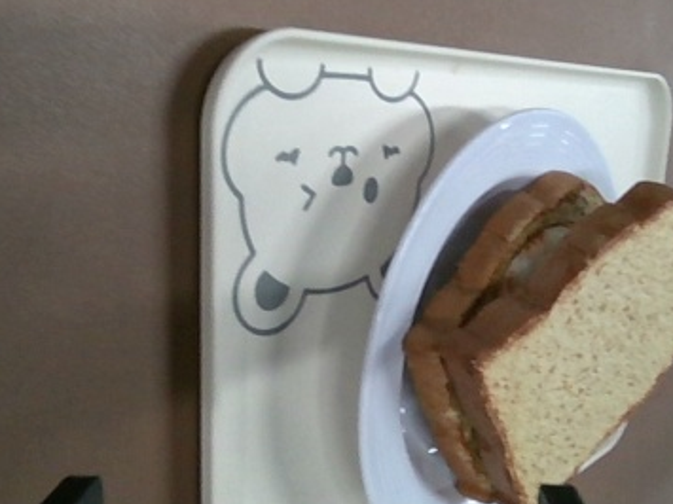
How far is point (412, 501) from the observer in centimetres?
31.3

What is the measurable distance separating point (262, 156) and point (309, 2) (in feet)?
0.194

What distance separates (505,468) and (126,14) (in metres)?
0.225

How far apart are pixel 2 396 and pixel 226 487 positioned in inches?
3.77

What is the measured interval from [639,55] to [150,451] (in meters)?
0.389

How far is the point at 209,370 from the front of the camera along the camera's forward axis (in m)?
0.254

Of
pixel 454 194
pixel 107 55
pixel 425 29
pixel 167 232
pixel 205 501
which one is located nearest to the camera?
pixel 107 55

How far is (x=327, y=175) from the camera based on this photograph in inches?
11.24

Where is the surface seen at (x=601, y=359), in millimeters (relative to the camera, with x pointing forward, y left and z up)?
(312, -114, -46)

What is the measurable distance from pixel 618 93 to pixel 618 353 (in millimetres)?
202

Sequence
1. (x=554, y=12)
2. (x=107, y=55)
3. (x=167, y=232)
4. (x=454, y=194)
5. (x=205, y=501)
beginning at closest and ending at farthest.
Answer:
(x=107, y=55), (x=167, y=232), (x=205, y=501), (x=454, y=194), (x=554, y=12)

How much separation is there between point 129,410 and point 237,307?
0.051 meters

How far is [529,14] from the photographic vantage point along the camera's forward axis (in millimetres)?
368

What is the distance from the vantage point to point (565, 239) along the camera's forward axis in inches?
11.58

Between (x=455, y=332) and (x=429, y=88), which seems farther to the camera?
(x=429, y=88)

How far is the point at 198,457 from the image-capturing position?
0.269 m

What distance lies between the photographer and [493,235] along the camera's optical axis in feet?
1.036

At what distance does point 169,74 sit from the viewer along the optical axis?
23.2cm

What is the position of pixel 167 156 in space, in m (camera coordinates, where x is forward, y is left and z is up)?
(0.238, 0.054, 0.031)

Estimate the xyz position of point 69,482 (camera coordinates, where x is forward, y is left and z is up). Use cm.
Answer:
(14.7, 5.3, -4.6)

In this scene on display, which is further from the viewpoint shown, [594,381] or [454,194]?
[594,381]

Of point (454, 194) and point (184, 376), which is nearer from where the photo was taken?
point (184, 376)

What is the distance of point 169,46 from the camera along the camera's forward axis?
0.230 metres
